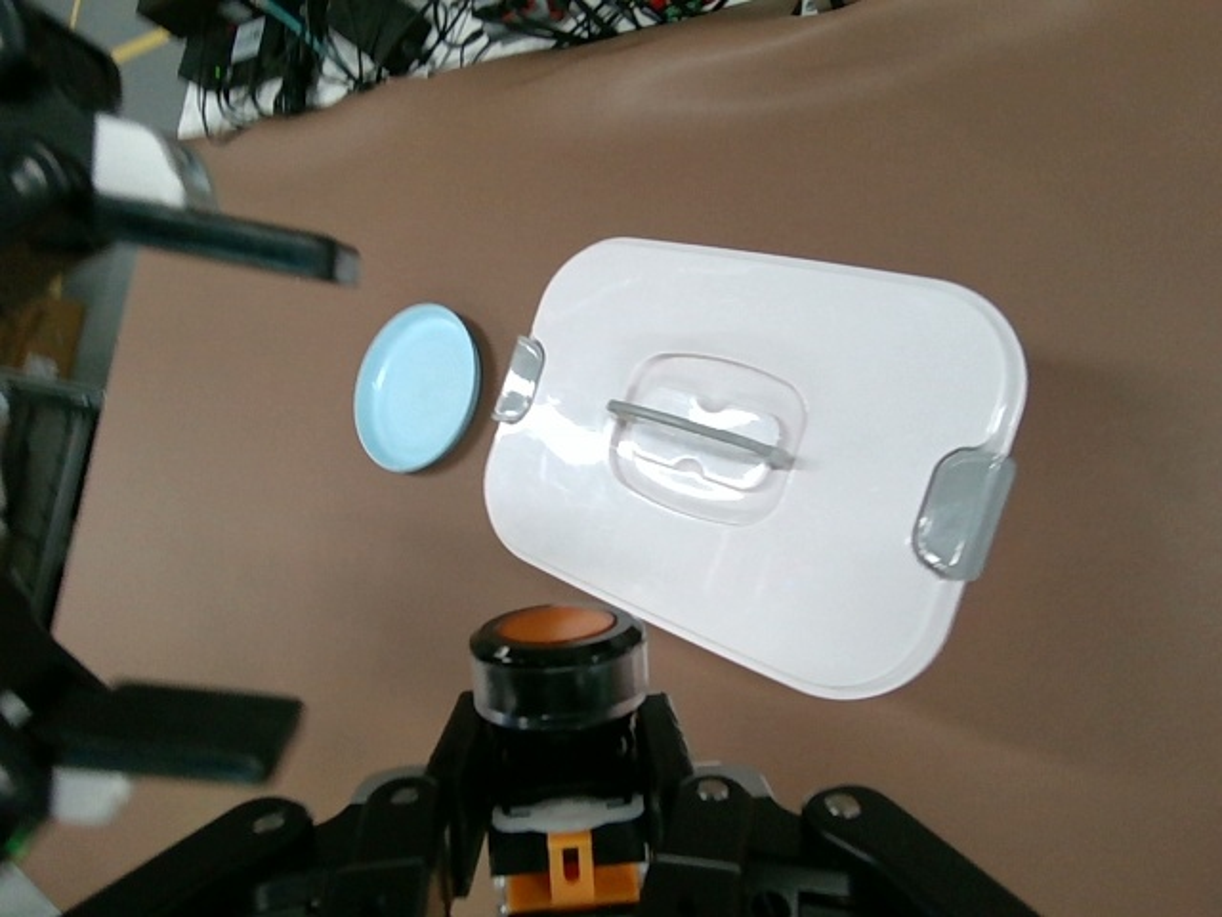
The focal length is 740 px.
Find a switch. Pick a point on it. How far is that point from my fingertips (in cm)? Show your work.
Where the fingertips would meet: pixel (567, 730), depth ≈ 16.4 cm
Switch: pixel (560, 669), depth ≈ 13.1 cm
Ahead = object depth - fingertip depth = 13.1 - 16.4 = -3.3 cm
Right of the fingertips ≈ 0.1 cm
Down from the fingertips ≈ -2.3 cm
Distance = √(ahead² + right² + down²) = √((-3.3)² + 0.1² + (-2.3)²) = 4.0 cm
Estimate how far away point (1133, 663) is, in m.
0.448
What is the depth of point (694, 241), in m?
0.659
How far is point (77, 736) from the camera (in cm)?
25.6
